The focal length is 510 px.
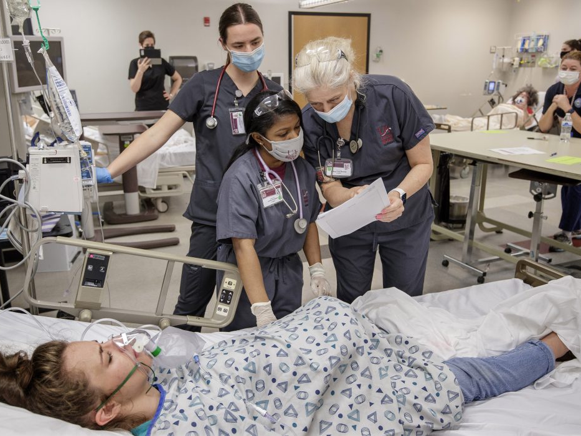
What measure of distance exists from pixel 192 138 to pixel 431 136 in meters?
2.39

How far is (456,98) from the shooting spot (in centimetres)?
839

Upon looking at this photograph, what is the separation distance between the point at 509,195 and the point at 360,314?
4260 mm

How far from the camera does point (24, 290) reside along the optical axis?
1.64 meters

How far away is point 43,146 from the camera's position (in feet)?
5.41

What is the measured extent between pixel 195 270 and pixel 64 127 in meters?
0.73

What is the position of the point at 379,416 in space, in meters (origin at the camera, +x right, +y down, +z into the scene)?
(0.24, 0.54, 1.38)

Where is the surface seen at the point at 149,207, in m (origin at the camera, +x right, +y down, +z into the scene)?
(-1.33, -0.10, 4.87)

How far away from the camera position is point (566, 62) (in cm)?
361

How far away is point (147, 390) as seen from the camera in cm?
141

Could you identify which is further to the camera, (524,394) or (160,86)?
(160,86)

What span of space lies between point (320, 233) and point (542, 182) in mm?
2014

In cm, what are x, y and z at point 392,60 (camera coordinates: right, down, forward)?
(156, -241, 784)

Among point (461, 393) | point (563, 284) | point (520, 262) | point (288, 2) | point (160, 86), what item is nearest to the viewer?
point (461, 393)

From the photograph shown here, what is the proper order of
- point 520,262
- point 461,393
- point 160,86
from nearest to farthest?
point 461,393, point 520,262, point 160,86

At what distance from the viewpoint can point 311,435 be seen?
1.38 metres

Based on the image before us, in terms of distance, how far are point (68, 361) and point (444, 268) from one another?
9.19 ft

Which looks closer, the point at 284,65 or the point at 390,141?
the point at 390,141

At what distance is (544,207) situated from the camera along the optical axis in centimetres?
492

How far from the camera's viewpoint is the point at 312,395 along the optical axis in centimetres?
137

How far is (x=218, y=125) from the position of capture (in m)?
1.94

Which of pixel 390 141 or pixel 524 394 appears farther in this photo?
pixel 390 141

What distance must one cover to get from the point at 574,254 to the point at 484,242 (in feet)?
2.11
